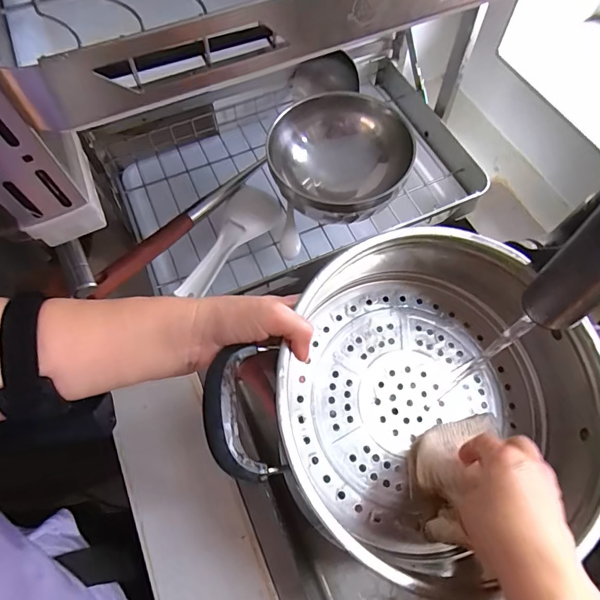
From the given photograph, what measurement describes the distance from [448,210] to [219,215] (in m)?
0.26

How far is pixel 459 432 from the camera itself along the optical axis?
1.342 feet

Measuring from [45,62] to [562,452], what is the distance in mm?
469

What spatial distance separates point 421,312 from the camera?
46.1 centimetres

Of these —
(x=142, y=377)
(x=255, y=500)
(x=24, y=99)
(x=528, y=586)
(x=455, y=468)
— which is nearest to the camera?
(x=24, y=99)

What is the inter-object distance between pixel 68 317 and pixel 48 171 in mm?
95

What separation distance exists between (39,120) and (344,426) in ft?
1.09

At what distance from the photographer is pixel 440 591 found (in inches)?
11.53

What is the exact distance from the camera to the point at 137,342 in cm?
29.9

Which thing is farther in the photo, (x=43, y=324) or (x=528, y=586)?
(x=43, y=324)

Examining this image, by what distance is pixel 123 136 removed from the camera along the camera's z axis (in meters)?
0.53

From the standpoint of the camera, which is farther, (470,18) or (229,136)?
(229,136)

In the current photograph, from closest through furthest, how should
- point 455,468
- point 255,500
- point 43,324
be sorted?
point 43,324
point 455,468
point 255,500

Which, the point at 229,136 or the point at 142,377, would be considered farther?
the point at 229,136

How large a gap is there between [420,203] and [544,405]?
0.876 feet

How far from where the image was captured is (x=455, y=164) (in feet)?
1.74

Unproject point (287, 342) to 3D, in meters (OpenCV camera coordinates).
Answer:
(-0.010, 0.032, 0.327)

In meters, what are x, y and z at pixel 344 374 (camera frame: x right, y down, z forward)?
(0.043, 0.072, 0.426)

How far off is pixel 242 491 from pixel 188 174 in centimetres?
37.3

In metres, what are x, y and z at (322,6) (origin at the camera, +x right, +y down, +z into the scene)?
(0.012, -0.153, 0.228)

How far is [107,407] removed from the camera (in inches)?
13.46

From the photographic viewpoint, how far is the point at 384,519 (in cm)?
38.7

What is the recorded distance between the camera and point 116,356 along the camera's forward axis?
29.6 cm
